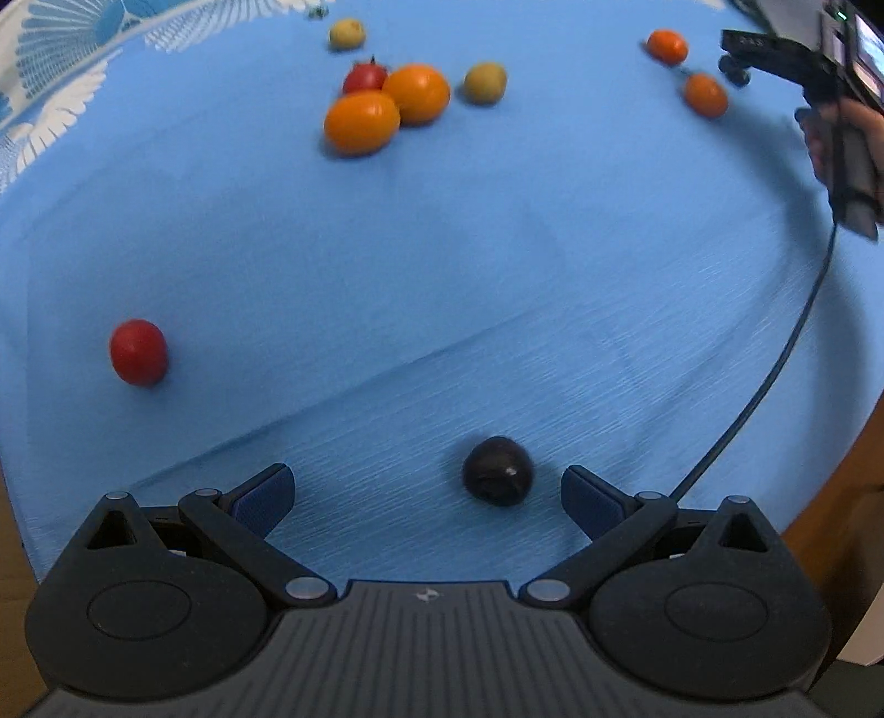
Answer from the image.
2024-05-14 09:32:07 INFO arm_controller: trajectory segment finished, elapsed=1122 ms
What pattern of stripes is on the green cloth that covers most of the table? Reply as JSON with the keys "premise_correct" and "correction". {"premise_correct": false, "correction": "The cloth covering most of the table is plain blue, not green and striped."}
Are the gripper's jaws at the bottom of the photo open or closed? Open
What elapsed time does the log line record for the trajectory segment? 1122 ms
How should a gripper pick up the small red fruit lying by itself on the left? Close on it gently from both sides so that it is neither squashed nor sent rolling.
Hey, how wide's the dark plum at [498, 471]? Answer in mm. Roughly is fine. 26 mm
